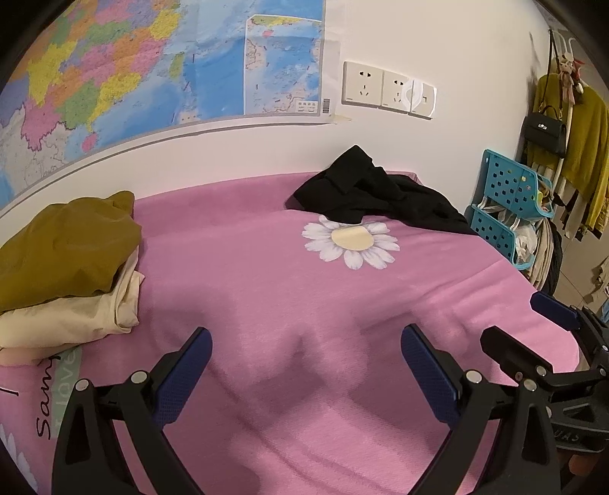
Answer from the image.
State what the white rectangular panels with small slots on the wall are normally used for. Plugging in electrical devices
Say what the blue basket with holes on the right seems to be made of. It seems to be made of plastic.
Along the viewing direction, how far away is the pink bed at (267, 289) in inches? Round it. 9
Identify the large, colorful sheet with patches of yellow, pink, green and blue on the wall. It is a map.
